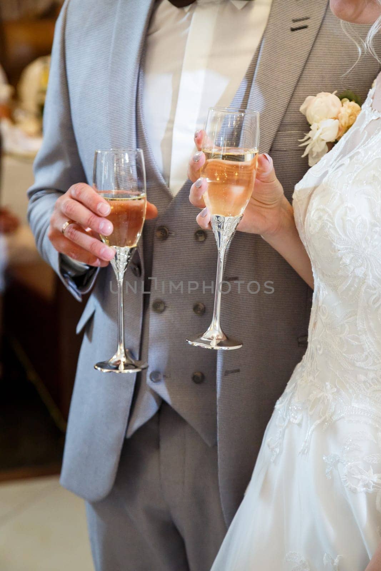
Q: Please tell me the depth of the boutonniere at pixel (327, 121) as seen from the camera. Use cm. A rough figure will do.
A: About 96 cm.
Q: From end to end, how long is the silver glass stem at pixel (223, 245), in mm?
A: About 131 mm, I think.
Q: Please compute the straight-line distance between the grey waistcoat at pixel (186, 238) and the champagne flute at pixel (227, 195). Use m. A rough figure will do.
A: Approximately 0.17 m.
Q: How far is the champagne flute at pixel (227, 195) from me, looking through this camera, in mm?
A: Estimated at 882 mm.
